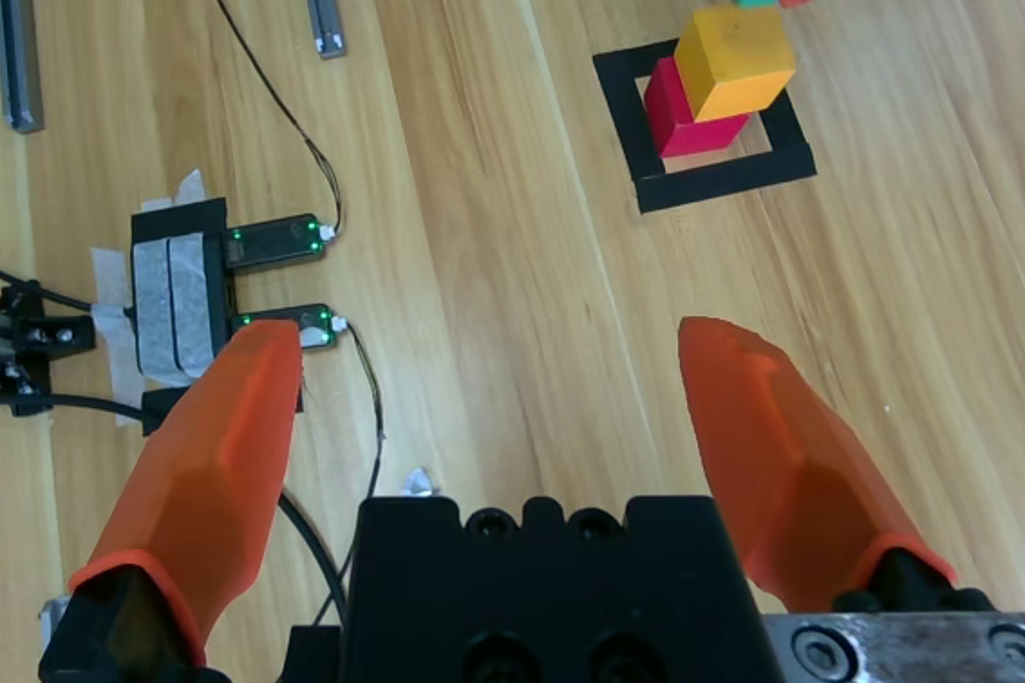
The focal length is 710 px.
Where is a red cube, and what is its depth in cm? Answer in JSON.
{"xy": [682, 136], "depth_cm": 37.7}
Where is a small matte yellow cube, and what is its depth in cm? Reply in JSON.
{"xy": [734, 53], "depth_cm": 32.3}
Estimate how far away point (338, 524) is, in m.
0.37
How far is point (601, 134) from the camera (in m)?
0.41
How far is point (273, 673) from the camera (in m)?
0.35
